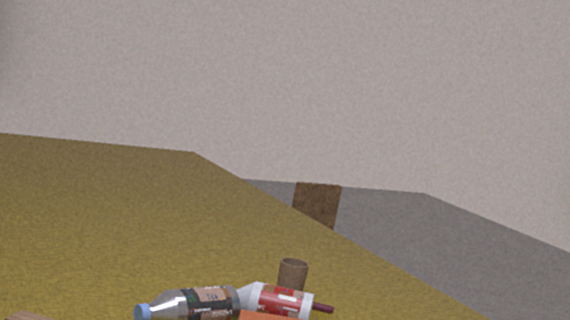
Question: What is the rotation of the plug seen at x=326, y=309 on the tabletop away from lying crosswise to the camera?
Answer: 11 deg

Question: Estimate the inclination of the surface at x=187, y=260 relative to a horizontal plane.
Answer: 0 deg

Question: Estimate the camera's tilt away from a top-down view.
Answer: 81 deg

